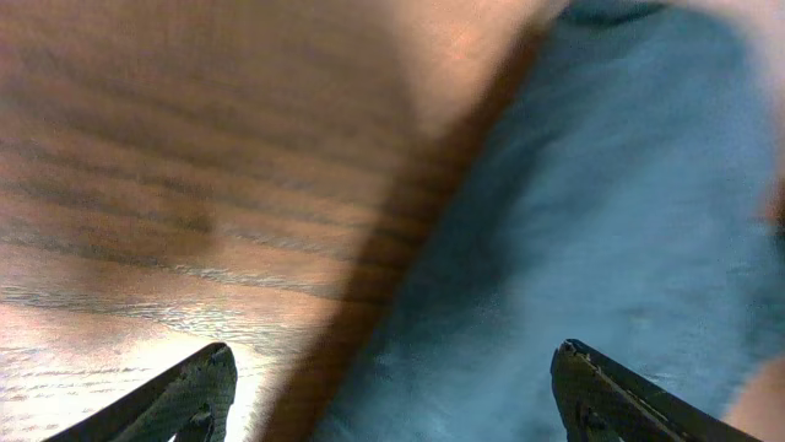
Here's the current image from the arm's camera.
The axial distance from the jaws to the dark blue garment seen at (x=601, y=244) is 6.6 cm.
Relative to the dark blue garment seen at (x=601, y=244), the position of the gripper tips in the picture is lower.
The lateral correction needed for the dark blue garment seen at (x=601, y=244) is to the right.
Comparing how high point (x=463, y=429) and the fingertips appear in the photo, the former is lower.
